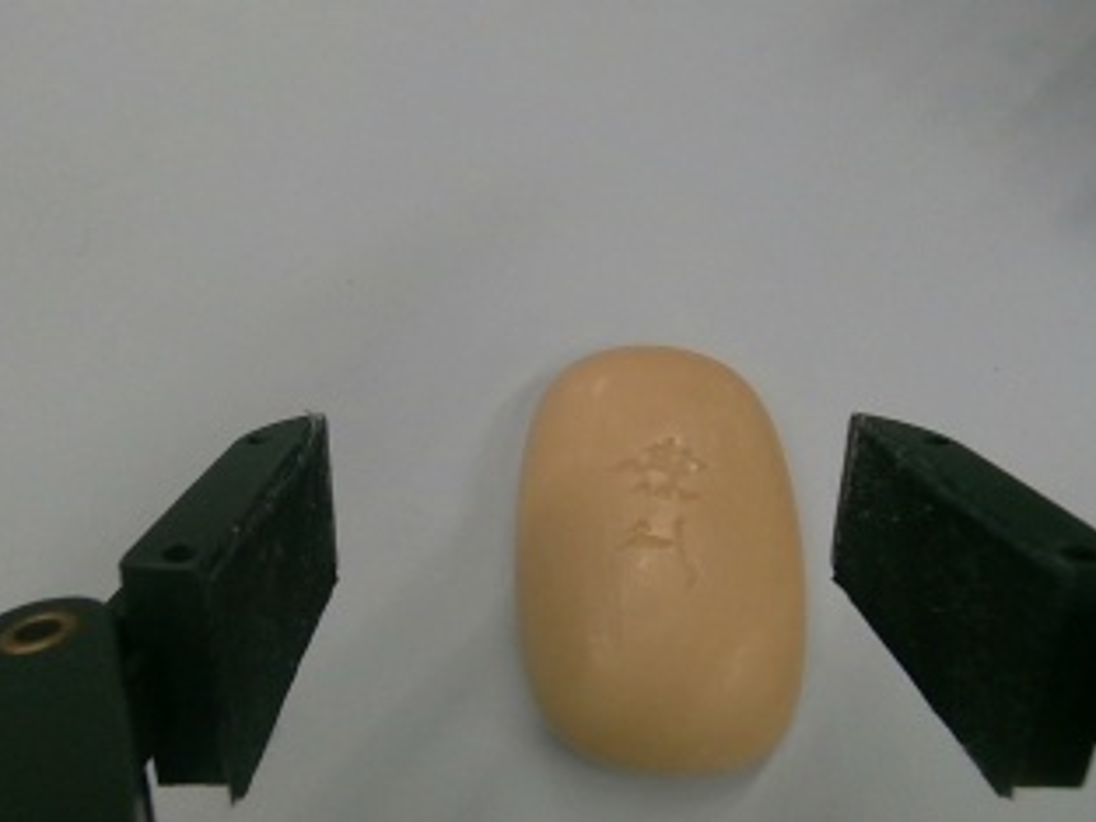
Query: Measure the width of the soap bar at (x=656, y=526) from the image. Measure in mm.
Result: Looks like 56 mm.
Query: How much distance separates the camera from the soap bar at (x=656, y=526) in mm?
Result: Estimated at 149 mm.
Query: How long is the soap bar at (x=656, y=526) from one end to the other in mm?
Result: Looks like 88 mm.
